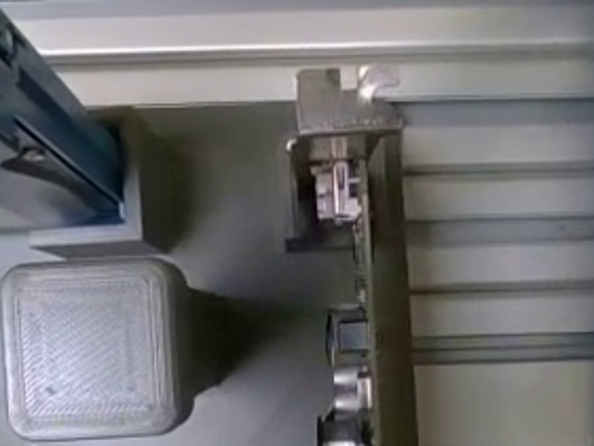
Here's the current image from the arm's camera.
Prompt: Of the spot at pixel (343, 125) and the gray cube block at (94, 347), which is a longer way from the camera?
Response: spot at pixel (343, 125)

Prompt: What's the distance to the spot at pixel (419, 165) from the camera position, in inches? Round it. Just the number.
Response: 11

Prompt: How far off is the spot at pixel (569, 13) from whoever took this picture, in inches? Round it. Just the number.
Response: 11

